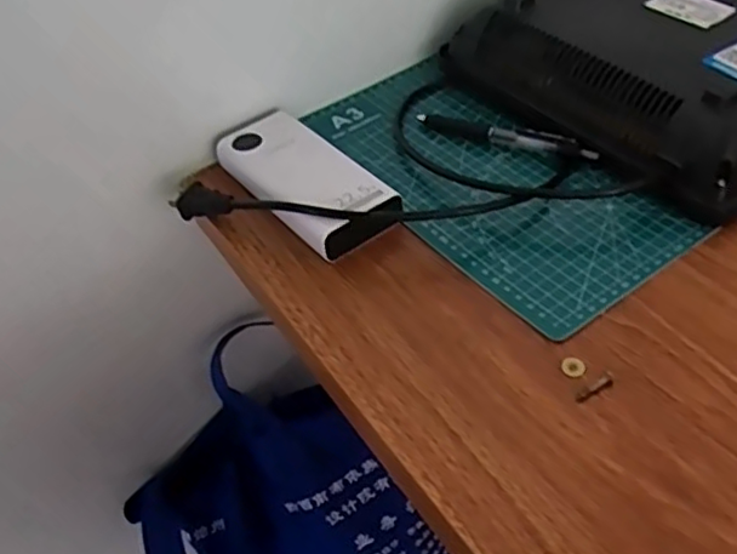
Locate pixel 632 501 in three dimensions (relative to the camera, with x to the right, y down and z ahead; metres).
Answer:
(0.127, 0.108, 0.354)

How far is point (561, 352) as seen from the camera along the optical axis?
1.367 ft

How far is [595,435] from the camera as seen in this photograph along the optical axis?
1.248ft

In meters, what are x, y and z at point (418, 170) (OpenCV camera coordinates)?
(0.038, -0.080, 0.546)

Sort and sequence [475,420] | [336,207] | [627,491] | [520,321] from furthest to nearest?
[336,207] → [520,321] → [475,420] → [627,491]

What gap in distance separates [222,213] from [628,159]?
0.286 meters

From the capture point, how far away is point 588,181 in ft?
1.704

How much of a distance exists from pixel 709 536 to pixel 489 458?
0.106 metres

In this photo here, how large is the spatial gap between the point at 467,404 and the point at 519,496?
60mm

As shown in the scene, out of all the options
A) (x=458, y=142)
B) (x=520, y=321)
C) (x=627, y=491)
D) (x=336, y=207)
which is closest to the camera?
(x=627, y=491)

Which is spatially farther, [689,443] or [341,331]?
[341,331]

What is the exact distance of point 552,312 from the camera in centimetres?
43.8

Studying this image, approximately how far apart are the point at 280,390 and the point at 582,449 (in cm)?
47.9

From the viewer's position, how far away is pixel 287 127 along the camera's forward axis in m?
0.548

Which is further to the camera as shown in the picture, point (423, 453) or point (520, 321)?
point (520, 321)

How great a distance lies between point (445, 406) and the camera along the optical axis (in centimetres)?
40.0

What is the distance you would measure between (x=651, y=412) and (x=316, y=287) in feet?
0.697

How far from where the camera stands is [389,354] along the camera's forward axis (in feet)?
1.405

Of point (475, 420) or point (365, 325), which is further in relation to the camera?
point (365, 325)

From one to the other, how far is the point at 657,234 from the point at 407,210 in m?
0.164

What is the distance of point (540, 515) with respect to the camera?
35.1 cm

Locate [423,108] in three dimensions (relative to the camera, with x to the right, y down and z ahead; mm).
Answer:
(45, -138, 601)

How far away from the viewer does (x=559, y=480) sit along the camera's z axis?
1.191 feet
